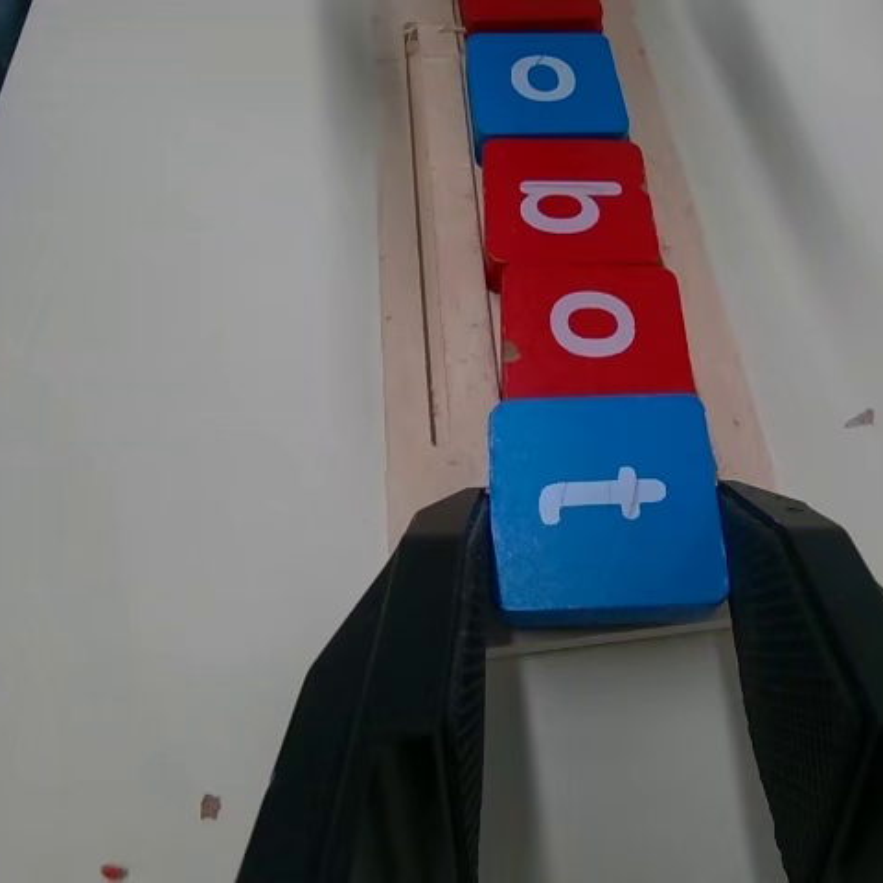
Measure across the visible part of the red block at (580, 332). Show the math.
Physical span ≈ 3.1 cm
Edges: (503, 332), (685, 332)
Span in pixels = 685 - 503 = 182 px
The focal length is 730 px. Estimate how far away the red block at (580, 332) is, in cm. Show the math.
Distance from the camera = focal length · physical span / span in pixels = 730 · 3.1 / 182 = 12.4 cm
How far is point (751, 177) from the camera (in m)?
0.157
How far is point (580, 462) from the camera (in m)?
0.096
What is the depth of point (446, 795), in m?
0.063
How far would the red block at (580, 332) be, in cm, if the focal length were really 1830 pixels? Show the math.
Distance from the camera = focal length · physical span / span in pixels = 1830 · 3.1 / 182 = 31.2 cm
